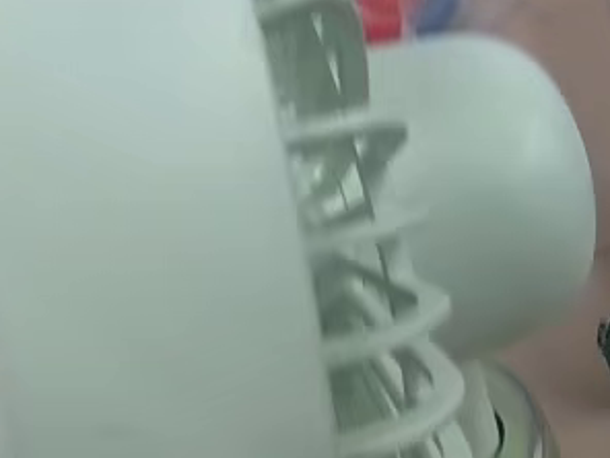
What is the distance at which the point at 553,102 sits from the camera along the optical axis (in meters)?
0.108

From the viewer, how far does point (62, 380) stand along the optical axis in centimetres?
5.8

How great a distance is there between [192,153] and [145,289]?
0.010m

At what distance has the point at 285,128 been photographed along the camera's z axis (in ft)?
0.216

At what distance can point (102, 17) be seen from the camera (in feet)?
0.201

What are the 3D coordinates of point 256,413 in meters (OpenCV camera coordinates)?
(-0.004, 0.014, 0.060)

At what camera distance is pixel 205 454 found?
59 mm

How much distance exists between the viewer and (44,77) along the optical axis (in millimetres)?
60

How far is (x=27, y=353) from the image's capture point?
0.191 feet

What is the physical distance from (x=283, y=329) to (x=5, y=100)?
0.026 meters

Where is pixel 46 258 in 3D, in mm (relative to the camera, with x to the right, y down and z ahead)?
(-19, 2, 59)

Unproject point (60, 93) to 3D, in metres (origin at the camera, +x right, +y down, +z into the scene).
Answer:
(-0.018, -0.010, 0.060)

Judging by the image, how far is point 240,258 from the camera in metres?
0.060

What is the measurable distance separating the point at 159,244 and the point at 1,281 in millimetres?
12

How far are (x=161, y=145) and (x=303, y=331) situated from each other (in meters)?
0.017

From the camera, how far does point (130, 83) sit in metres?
0.060

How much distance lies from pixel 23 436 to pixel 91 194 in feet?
0.060
